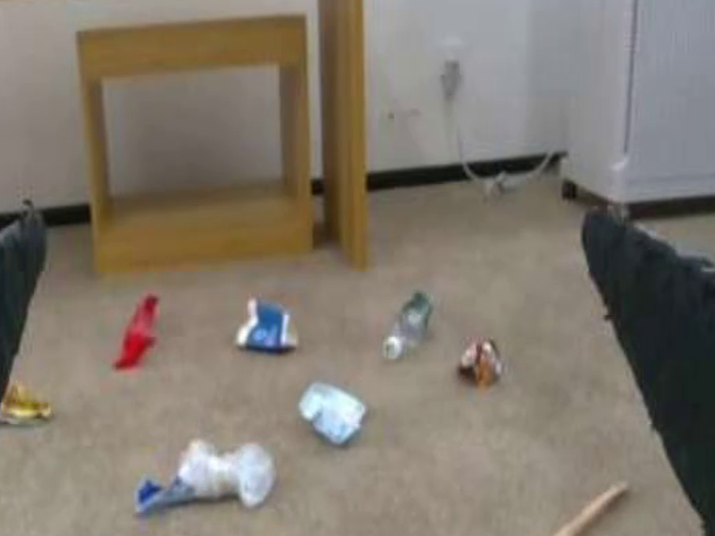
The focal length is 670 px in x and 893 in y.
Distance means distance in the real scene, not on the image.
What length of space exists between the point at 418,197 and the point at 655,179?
0.69 m

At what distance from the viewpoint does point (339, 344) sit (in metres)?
1.31

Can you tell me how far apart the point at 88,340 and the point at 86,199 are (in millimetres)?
804

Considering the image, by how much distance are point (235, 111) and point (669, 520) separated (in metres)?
1.56

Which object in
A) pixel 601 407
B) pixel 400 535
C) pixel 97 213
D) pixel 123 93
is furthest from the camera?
pixel 123 93

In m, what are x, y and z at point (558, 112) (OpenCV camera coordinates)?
(0.703, -0.420, 2.432)

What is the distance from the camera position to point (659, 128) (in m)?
1.89

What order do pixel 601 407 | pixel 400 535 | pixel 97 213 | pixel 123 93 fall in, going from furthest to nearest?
pixel 123 93 > pixel 97 213 > pixel 601 407 > pixel 400 535

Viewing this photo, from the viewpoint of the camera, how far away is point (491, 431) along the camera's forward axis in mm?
1070

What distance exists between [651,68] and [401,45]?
75.5 centimetres

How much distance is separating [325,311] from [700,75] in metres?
1.17

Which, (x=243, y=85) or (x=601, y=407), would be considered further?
(x=243, y=85)

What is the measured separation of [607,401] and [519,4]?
1.44 meters

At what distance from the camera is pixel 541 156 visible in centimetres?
244.8

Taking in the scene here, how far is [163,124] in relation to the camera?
2040 mm

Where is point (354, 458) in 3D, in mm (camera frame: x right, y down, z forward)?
(-10, 215, 1000)

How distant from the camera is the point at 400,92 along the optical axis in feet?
7.40

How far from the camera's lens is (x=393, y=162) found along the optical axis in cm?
229.9

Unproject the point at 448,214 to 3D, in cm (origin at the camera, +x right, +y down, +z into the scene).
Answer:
(26.4, -12.3, 203.9)

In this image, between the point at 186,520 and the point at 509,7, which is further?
the point at 509,7

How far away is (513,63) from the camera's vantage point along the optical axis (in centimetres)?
234.7

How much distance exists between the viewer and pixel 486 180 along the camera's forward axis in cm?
232.7
